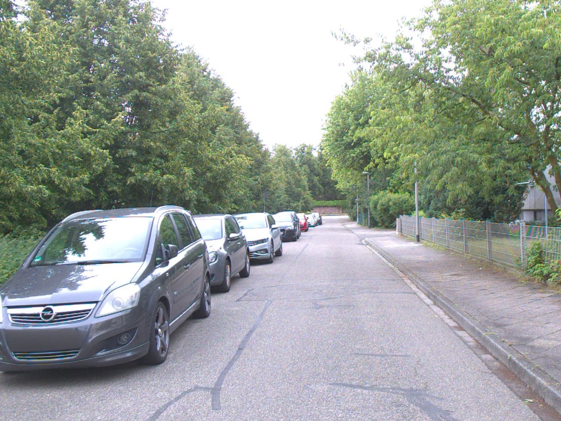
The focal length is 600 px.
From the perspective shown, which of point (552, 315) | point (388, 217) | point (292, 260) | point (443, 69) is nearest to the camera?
point (552, 315)

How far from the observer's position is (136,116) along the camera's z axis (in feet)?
61.4

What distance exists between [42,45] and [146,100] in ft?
26.0

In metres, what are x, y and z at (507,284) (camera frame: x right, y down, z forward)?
(4.04, 1.24, 10.68)

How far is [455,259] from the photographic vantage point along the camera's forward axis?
15.8 meters

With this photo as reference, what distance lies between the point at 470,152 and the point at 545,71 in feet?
6.73

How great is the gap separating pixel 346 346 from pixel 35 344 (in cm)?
329

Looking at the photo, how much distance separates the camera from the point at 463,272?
42.2 ft

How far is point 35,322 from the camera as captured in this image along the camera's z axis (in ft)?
18.1

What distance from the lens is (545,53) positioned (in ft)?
36.9

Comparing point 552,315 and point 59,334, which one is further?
point 552,315

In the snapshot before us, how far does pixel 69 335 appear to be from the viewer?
5.37 m

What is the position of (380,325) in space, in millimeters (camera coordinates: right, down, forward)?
(1326, 1447, 7981)

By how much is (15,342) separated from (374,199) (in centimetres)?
4091

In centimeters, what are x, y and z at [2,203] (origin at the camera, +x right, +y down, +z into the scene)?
(-537, -12, 1165)

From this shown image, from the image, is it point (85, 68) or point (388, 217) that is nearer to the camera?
point (85, 68)

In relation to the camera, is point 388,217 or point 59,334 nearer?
point 59,334

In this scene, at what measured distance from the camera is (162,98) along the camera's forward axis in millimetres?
18676

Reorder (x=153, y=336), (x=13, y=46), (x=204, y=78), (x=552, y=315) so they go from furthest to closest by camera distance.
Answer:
1. (x=204, y=78)
2. (x=13, y=46)
3. (x=552, y=315)
4. (x=153, y=336)

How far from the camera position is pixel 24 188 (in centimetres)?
1018

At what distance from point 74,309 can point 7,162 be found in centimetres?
609

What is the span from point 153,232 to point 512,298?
5.54 metres

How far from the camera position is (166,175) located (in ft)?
56.8
